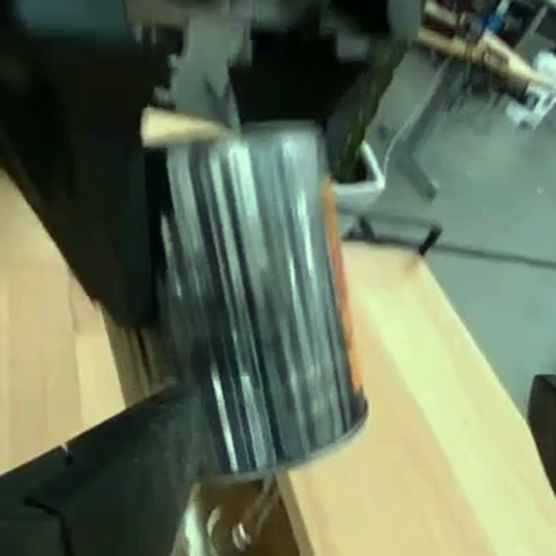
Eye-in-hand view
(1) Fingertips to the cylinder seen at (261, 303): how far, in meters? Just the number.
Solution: 0.044
